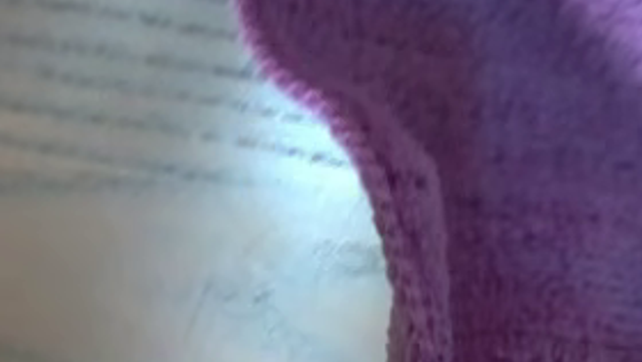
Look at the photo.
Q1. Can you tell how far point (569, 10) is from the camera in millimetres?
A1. 127

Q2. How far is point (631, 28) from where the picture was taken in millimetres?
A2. 128

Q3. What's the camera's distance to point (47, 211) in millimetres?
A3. 174

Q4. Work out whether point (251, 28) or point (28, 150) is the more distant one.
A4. point (28, 150)

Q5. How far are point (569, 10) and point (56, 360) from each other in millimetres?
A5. 161

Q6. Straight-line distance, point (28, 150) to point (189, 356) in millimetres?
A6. 71

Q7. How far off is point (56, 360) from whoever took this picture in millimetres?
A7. 209

